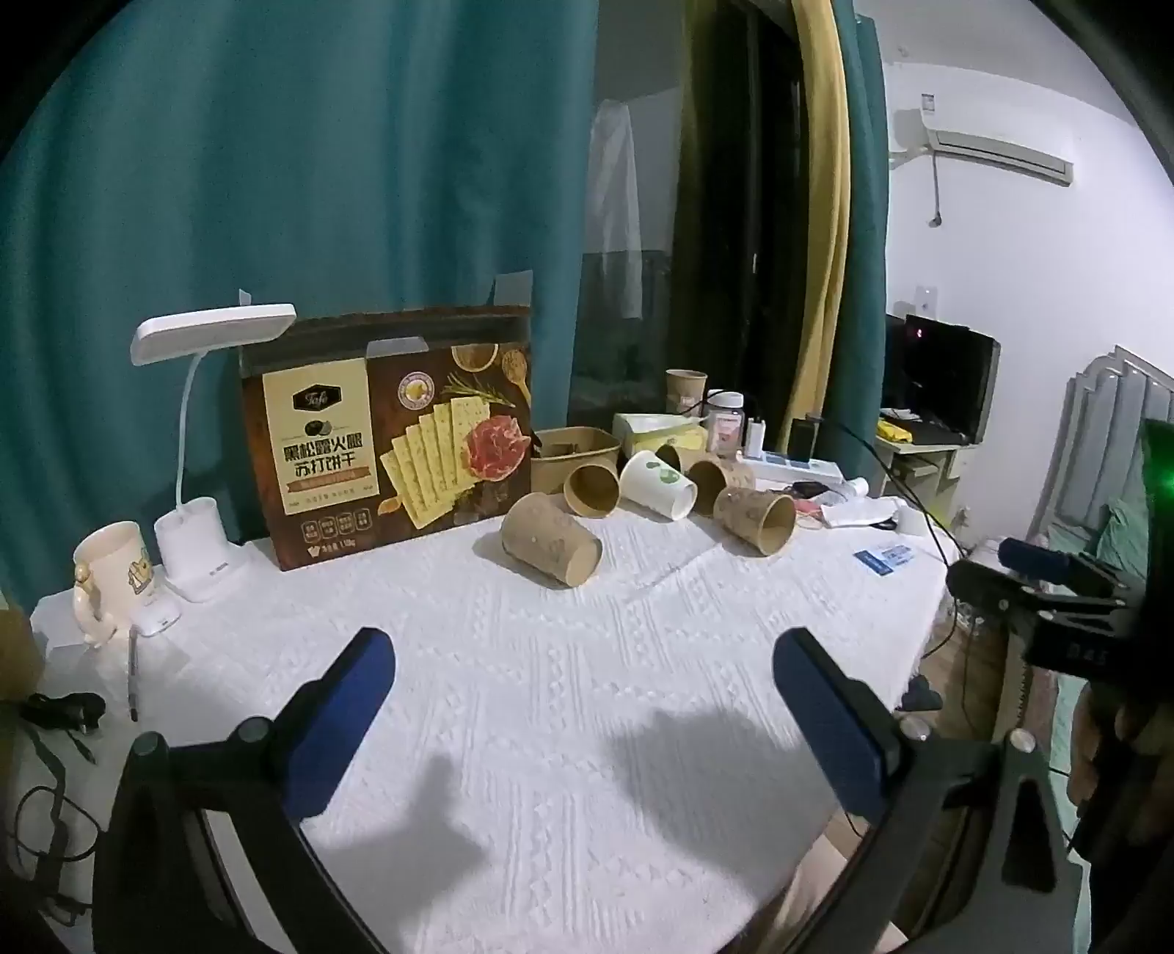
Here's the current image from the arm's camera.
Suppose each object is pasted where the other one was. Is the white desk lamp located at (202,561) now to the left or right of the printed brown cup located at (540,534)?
right
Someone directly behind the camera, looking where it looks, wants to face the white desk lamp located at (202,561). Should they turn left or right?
left
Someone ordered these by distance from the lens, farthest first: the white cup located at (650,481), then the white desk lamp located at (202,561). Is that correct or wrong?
correct
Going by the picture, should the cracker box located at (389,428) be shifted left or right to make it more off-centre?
left
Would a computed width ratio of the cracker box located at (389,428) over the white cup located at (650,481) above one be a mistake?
no
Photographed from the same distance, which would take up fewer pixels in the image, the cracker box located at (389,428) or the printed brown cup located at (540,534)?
the printed brown cup
